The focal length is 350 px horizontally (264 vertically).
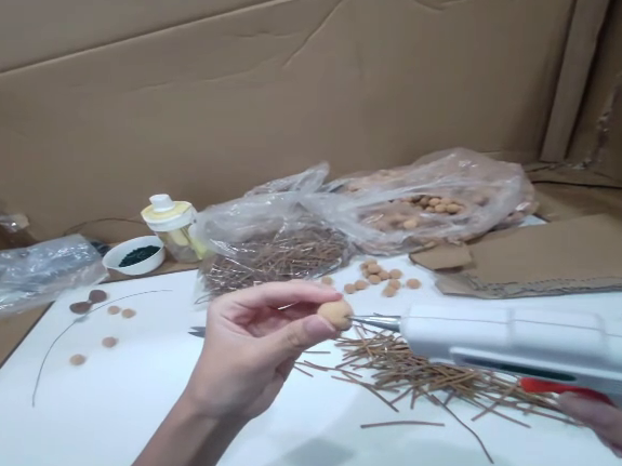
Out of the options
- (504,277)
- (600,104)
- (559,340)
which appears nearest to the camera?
(559,340)

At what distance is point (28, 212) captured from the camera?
2.256 ft

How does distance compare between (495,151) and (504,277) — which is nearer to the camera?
(504,277)

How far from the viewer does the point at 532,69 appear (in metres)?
0.62

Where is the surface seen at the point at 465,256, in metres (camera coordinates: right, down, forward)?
(0.208, 0.043, 0.499)

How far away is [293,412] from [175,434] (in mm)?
194

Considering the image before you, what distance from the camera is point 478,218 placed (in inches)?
19.98

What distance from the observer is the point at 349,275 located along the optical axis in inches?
20.85

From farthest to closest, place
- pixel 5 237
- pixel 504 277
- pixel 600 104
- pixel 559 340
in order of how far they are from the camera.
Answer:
pixel 5 237
pixel 600 104
pixel 504 277
pixel 559 340

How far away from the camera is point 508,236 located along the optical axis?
0.55 metres

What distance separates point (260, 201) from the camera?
512 mm

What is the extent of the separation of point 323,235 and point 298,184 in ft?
0.44

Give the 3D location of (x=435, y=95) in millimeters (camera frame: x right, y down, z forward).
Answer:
(214, -320, 634)

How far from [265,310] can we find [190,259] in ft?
1.59

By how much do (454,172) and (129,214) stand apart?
0.62m

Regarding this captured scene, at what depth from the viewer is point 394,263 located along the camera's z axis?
1.754 ft

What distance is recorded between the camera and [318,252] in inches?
20.78

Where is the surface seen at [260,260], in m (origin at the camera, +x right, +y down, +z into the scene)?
(-0.079, 0.057, 0.528)

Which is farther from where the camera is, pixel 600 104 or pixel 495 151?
pixel 495 151

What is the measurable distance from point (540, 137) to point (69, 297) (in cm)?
97.5

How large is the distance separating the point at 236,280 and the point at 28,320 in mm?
401

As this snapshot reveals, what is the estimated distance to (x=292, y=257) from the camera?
524 millimetres
